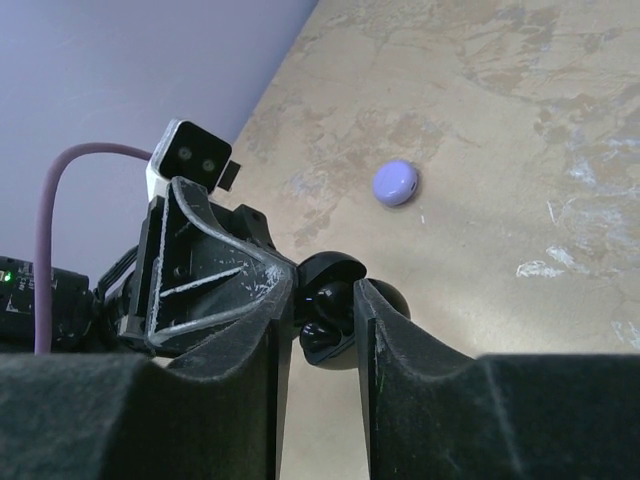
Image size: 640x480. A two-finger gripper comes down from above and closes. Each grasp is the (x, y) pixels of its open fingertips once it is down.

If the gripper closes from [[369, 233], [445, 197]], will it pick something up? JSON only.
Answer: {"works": false, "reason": "misses"}

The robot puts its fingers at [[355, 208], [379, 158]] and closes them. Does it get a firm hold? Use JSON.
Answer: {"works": false, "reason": "misses"}

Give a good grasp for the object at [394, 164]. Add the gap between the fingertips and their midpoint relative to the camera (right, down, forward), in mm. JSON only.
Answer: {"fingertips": [[375, 210], [422, 162]], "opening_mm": 70, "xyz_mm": [77, -62, 419]}

